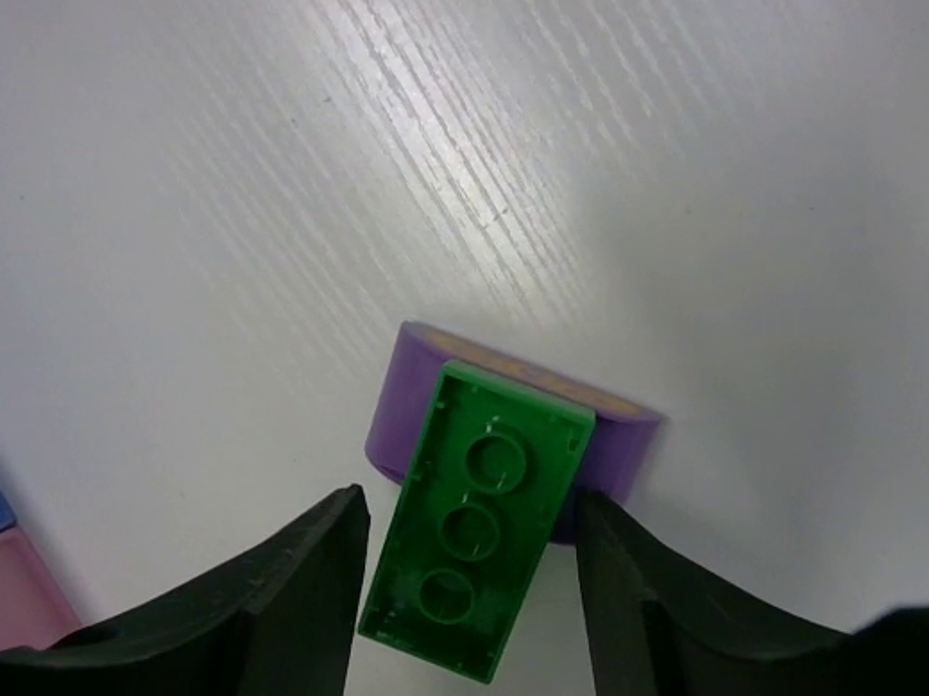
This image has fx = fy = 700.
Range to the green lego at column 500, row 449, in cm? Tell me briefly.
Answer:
13.5 cm, roughly.
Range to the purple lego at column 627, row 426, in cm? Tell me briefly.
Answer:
14.7 cm, roughly.
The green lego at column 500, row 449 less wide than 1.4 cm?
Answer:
no
